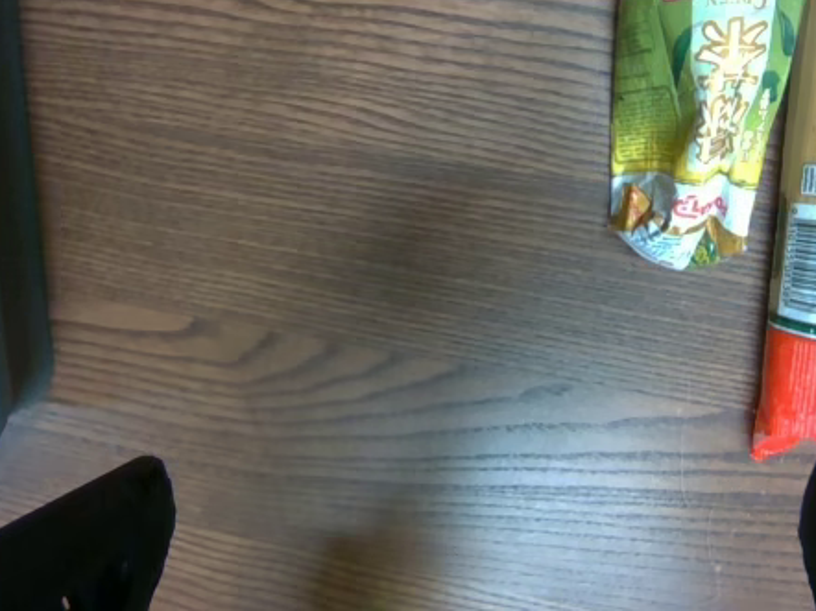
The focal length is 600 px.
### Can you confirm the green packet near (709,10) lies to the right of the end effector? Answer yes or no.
Yes

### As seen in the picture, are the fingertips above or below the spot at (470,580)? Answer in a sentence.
The fingertips appear above the spot at (470,580) in the picture.

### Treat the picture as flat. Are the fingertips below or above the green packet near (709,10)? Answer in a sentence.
The fingertips appear below the green packet near (709,10) in the picture.

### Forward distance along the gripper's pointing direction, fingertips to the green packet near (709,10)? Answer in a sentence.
The approach depth from the fingertips to the green packet near (709,10) is about 5.3 inches.

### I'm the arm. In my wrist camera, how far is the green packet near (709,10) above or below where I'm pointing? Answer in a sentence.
In the end effector frame, the vertical misalignment between the approach axis and the green packet near (709,10) is 2.6 inches up.

